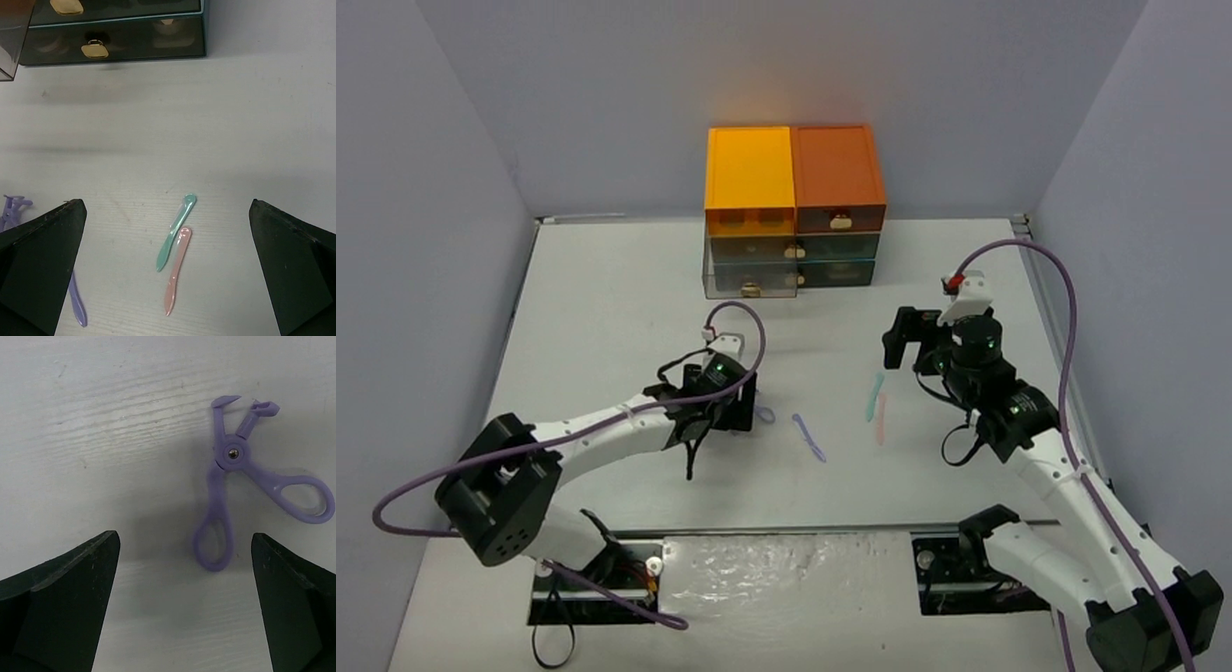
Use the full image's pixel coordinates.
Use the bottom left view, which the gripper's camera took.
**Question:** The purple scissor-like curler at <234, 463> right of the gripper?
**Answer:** yes

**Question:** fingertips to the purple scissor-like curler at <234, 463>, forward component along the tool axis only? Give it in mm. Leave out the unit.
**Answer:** 32

